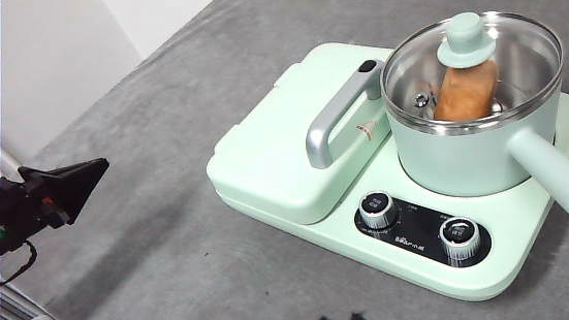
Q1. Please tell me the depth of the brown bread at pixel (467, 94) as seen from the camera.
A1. Maybe 40.5 cm.

